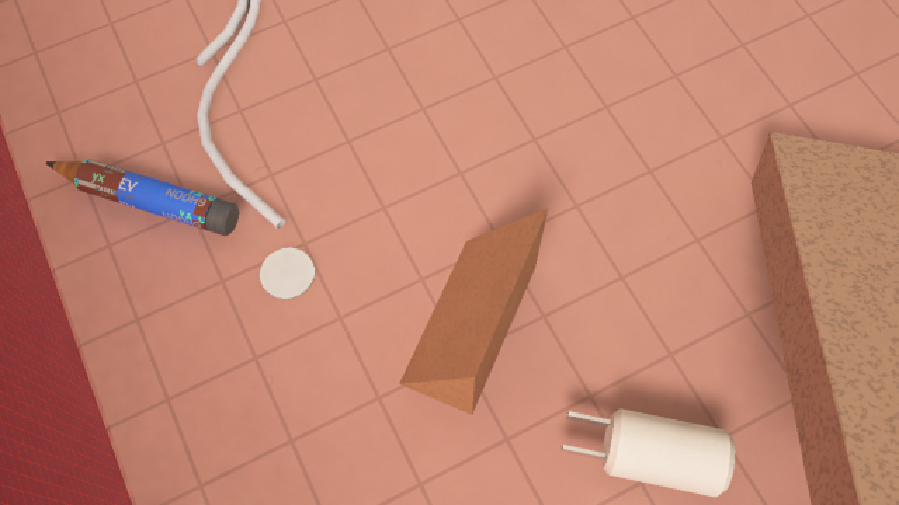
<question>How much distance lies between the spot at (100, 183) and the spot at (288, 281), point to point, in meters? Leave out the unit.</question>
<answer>0.092</answer>
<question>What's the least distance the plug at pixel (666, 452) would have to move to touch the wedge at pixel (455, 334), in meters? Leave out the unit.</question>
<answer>0.034</answer>
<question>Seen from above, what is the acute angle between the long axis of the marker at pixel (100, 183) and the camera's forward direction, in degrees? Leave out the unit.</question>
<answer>70</answer>
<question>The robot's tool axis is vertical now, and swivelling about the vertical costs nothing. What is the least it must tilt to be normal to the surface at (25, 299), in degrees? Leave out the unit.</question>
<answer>90</answer>
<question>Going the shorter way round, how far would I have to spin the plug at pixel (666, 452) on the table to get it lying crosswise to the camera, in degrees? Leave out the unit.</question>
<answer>12</answer>
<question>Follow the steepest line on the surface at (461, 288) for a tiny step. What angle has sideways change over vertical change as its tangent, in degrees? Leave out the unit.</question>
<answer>29</answer>
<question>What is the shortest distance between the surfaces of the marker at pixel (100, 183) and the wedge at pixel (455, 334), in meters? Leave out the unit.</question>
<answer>0.094</answer>
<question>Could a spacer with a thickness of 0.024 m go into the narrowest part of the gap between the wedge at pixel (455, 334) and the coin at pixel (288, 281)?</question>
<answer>Yep.</answer>
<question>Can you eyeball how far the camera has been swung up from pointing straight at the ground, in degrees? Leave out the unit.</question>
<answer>23</answer>
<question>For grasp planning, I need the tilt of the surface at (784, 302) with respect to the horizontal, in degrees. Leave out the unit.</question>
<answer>90</answer>
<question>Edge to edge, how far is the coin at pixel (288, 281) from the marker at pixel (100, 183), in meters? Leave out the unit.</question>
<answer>0.019</answer>
